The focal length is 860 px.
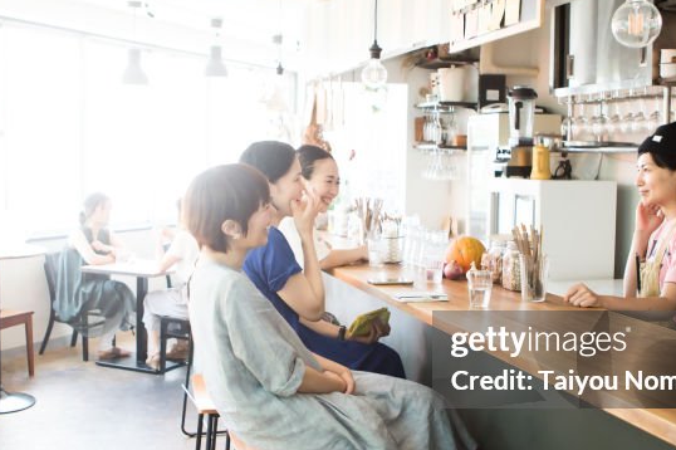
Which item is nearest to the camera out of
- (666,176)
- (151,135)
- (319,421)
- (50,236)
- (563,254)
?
(319,421)

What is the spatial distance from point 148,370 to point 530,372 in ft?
15.3

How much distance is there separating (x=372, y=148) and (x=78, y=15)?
3075 mm

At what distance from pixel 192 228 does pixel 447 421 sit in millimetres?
1015

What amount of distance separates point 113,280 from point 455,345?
448 centimetres

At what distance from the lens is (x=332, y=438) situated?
2.50 meters

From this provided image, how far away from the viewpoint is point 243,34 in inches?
388

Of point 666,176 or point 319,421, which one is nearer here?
point 319,421

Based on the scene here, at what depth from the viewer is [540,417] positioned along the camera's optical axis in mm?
2634

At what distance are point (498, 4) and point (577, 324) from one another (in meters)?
1.96

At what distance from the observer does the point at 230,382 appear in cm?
246

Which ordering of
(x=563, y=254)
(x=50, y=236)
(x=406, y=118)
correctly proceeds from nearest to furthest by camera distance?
(x=563, y=254) < (x=406, y=118) < (x=50, y=236)

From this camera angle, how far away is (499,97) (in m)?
5.69

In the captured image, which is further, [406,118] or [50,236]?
[50,236]

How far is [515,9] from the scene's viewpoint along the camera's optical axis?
3829 millimetres

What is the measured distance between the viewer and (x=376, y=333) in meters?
3.31

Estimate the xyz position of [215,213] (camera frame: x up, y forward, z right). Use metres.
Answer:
(0.04, 2.54, -0.37)

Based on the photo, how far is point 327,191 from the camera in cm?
378

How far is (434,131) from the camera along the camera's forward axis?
6011 millimetres

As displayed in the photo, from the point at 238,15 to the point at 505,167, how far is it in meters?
4.04

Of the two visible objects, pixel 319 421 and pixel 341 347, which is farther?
pixel 341 347

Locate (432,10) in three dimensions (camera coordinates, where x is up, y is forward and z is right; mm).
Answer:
(1199, 4804, 529)

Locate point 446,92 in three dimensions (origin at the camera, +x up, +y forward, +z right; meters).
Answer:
(0.90, 5.82, 0.73)
